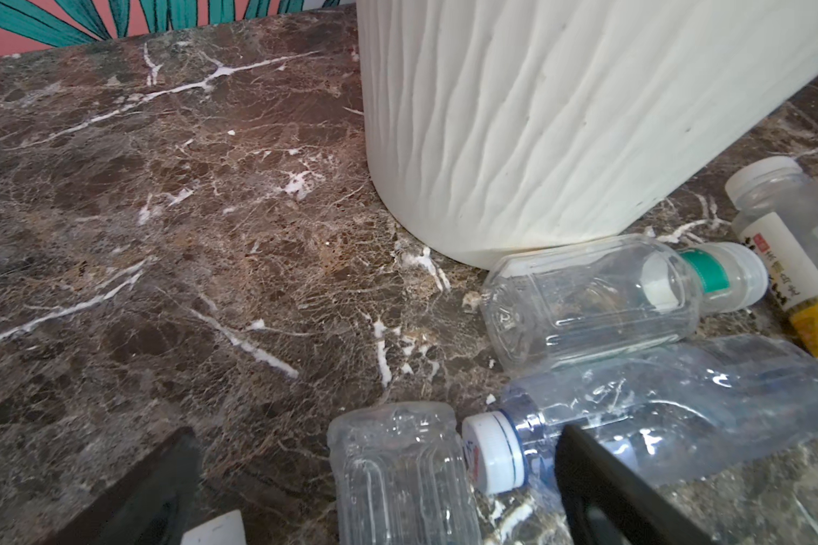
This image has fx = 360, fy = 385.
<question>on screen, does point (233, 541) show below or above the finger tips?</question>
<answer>Point (233, 541) appears below the finger tips in the photo.</answer>
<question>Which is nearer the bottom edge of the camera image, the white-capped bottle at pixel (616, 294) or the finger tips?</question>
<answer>The finger tips are closer to the bottom edge than the white-capped bottle at pixel (616, 294).</answer>
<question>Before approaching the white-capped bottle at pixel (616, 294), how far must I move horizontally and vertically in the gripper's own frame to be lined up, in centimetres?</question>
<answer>It's 13.1 cm right and 2.4 cm down in the gripper's frame.</answer>
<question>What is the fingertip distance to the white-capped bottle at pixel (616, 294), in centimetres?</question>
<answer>Something like 16.4 cm.</answer>
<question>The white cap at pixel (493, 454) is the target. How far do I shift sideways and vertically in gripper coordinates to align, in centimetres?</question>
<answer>The in-plane displacement from the gripper axis to the white cap at pixel (493, 454) amounts to 5.6 cm right and 6.9 cm down.</answer>
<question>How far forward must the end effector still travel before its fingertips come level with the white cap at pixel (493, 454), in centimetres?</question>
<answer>4.5 cm more.</answer>
